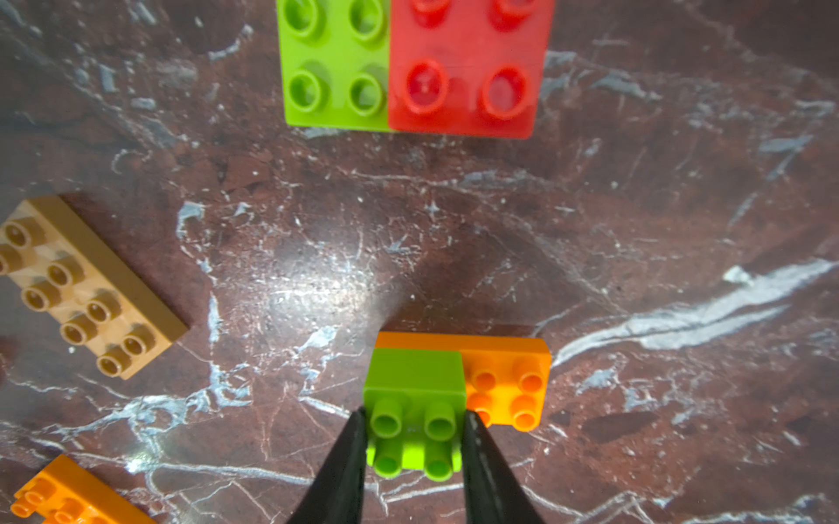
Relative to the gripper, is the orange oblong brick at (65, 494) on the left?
yep
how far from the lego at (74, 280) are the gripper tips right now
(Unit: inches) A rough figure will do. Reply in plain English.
The distance separating the lego at (74, 280) from the fingertips is 5 in.
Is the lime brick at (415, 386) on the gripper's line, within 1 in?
yep
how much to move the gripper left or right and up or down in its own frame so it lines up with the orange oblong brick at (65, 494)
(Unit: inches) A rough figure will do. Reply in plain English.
To center the orange oblong brick at (65, 494) on the tool axis, the gripper moves 7 in to the left and 3 in down.
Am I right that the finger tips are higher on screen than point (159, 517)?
Yep.
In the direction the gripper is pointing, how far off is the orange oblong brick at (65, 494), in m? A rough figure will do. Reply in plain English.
Along the gripper's pointing direction, the orange oblong brick at (65, 494) lies ahead of the fingertips by 0.02 m.
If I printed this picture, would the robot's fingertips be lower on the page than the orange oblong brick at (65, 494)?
Nope.
